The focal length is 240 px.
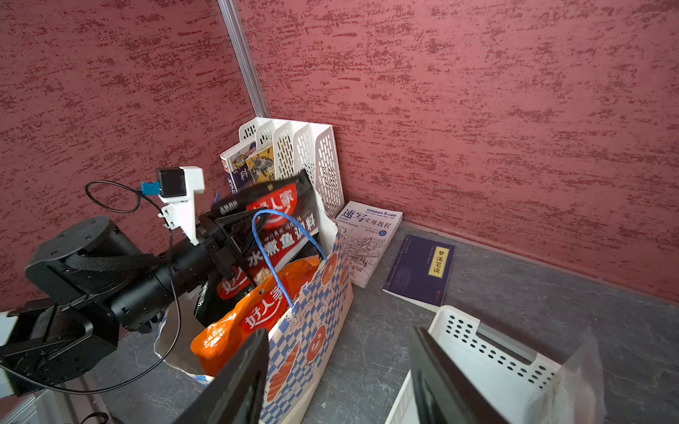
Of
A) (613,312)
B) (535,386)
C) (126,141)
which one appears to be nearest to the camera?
(535,386)

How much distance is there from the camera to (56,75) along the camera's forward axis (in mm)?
450

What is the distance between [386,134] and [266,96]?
0.435 meters

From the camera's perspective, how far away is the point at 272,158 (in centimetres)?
75.4

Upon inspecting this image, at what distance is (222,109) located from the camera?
28.78 inches

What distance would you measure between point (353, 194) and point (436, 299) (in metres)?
0.420

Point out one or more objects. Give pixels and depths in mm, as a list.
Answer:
- black-red packet [289, 240]: 394 mm
- white perforated basket [478, 341]: 428 mm
- bag [312, 331]: 350 mm
- sketch book [366, 239]: 693 mm
- orange packet [250, 315]: 296 mm

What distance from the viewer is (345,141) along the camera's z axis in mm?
724

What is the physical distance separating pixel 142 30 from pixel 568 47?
828 mm

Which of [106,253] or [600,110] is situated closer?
[106,253]

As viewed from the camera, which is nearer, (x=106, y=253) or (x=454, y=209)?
(x=106, y=253)

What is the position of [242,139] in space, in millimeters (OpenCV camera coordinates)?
(-316, -219, 811)

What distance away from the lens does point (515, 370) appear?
400mm

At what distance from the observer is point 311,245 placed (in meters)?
0.436

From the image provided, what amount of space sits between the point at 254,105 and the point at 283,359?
74.8cm

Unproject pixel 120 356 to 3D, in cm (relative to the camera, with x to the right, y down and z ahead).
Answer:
(-50.6, 32.7, 56.1)

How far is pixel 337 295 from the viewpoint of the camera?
41.5 cm

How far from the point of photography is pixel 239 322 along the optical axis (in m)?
0.283
